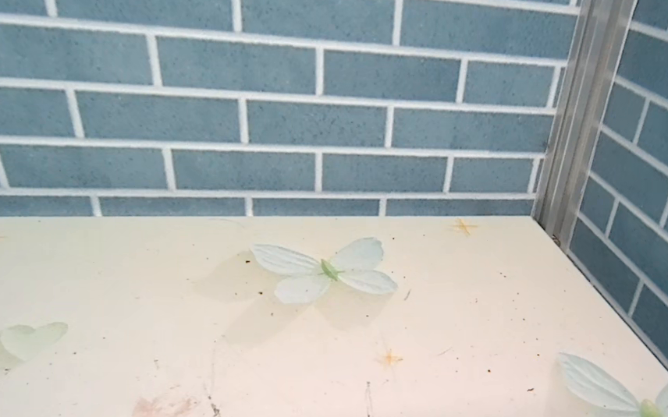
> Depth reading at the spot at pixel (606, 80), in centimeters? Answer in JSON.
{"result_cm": 46.3}
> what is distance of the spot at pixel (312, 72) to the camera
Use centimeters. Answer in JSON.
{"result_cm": 46.9}
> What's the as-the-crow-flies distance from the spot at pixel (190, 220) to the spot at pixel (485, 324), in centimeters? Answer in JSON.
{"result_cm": 26.1}
